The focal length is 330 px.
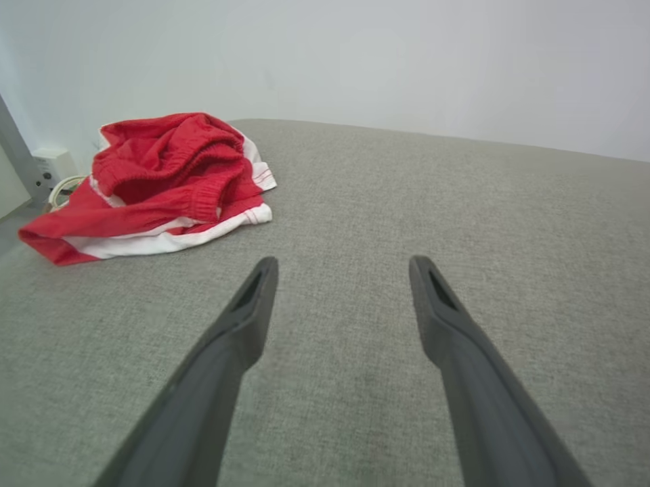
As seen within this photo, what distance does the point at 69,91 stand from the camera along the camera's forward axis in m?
0.707

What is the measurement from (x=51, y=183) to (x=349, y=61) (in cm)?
78.4

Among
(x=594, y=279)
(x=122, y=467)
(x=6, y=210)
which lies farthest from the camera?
(x=6, y=210)

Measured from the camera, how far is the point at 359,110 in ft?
1.978

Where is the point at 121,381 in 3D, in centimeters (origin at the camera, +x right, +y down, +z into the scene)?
(-10.4, 7.0, 17.1)

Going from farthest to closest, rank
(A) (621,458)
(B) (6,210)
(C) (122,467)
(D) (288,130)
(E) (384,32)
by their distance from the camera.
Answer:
1. (B) (6,210)
2. (E) (384,32)
3. (D) (288,130)
4. (A) (621,458)
5. (C) (122,467)

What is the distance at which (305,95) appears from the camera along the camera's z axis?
1.997ft

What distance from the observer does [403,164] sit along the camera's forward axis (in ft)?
1.075

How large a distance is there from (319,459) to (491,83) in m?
0.596

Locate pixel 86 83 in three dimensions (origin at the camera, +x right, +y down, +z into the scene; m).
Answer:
(-0.505, -0.338, 0.687)

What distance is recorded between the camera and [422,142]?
386 mm

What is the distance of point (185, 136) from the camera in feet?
0.855

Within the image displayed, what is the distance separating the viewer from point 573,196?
27.9 cm

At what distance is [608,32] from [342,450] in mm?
661

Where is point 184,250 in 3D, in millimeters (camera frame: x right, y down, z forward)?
(-99, 5, 235)

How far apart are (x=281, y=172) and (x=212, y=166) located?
0.067m

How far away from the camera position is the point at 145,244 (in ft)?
0.759

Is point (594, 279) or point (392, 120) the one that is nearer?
point (594, 279)

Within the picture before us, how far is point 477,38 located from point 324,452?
0.595m

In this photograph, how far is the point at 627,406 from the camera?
15.1 cm

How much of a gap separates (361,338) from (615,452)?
12.6cm

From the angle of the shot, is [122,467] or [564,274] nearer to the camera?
[122,467]

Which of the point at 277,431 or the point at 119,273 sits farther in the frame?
the point at 119,273
